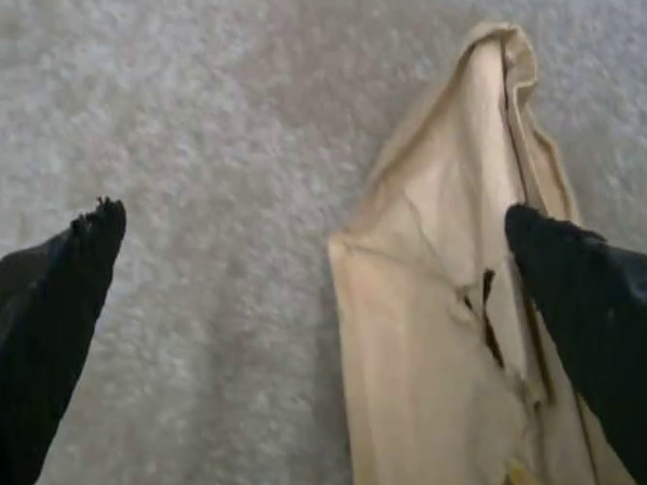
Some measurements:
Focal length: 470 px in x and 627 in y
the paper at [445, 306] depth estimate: 7 in.
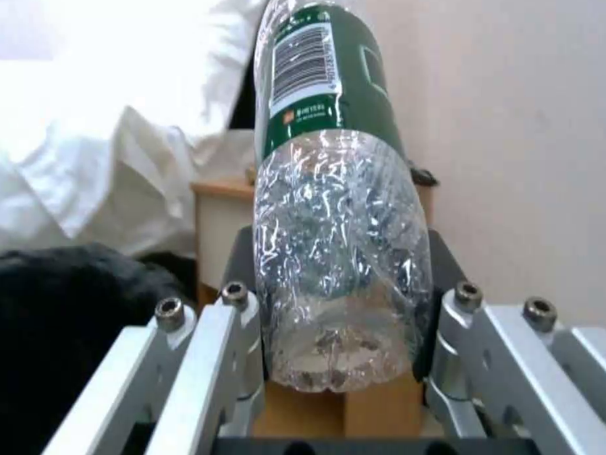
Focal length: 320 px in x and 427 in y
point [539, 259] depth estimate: 25 in.
